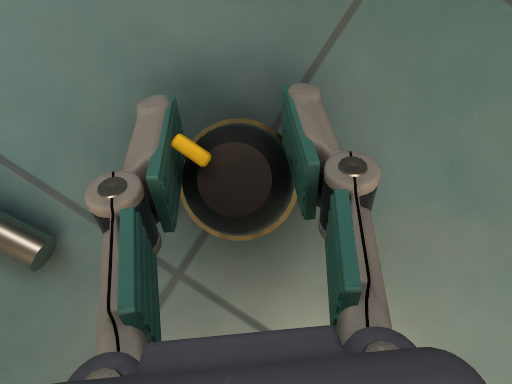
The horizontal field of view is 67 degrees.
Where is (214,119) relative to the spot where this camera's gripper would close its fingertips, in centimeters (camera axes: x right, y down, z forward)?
(-1.0, -1.4, 3.4)

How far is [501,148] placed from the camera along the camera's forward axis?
17.0 centimetres

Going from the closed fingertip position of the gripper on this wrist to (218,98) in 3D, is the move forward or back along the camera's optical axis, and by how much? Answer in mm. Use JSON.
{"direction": "forward", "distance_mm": 34}

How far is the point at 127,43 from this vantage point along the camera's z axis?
0.17m

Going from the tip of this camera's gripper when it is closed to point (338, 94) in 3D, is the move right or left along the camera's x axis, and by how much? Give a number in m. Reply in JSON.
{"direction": "right", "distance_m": 0.044}

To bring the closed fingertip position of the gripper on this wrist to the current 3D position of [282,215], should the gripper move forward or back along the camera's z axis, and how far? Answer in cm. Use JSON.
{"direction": "forward", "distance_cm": 2.9}

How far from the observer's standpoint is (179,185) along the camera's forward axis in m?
0.13

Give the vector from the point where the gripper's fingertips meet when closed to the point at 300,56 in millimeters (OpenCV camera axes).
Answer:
(27, -41, 33)

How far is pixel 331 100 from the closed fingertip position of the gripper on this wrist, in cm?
5.8

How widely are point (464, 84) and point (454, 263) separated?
7.9 centimetres

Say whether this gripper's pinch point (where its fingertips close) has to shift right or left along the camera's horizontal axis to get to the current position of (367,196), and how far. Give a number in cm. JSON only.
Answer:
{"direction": "right", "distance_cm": 3.7}

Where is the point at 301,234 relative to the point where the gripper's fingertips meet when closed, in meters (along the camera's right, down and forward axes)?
(0.028, 0.037, 0.036)

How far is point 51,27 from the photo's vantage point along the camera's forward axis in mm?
167

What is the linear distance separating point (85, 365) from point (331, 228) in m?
0.06

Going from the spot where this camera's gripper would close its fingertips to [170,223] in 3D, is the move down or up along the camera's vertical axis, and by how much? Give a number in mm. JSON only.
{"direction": "down", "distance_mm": 28}

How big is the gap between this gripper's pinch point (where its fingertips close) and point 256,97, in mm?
42

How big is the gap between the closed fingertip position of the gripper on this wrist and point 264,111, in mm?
40

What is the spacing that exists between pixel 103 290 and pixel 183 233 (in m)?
0.08

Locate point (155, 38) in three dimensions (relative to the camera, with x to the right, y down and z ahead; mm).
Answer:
(-44, -67, 168)

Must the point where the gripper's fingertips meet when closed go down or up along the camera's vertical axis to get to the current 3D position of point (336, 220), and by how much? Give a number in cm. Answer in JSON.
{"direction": "down", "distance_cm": 2.5}
